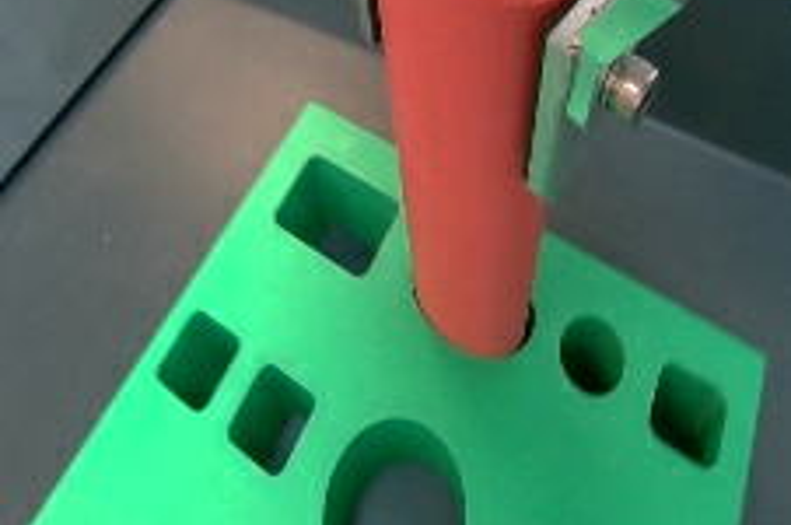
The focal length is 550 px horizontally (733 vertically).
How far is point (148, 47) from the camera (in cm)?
37.9
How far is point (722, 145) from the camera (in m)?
0.324
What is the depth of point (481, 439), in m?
0.210
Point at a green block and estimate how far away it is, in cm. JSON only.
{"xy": [614, 446], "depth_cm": 20.7}
